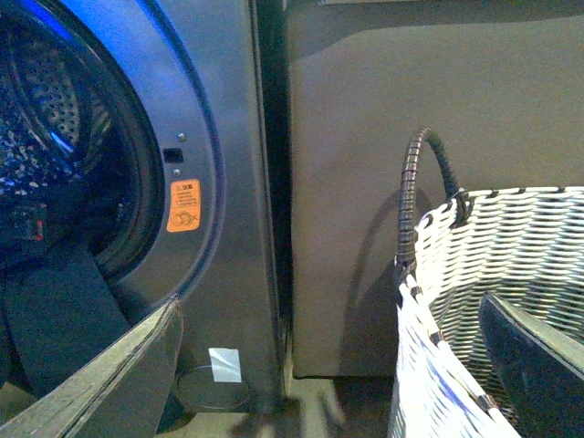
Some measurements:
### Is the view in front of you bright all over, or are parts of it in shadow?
Parts of it are in shadow, especially the gap between the grey panels and the area near the floor.

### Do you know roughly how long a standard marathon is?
A standard marathon is about 42.2 kilometres long.

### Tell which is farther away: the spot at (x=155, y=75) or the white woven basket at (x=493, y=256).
The white woven basket at (x=493, y=256).

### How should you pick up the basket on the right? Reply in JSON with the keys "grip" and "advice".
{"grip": "the dark looped handle", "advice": "close gently around the handle and lift slowly, keeping the basket level"}

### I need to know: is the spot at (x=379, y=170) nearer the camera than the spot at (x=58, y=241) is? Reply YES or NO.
YES.

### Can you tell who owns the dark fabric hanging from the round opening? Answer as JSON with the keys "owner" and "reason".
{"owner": null, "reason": "I can't tell from the photo who the fabric belongs to"}

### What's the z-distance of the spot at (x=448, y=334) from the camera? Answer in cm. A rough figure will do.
Approx. 48 centimeters.

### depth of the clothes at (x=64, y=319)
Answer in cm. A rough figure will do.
Approx. 47 centimeters.

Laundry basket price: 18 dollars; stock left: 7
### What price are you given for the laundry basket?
The laundry basket is priced at 18 dollars.

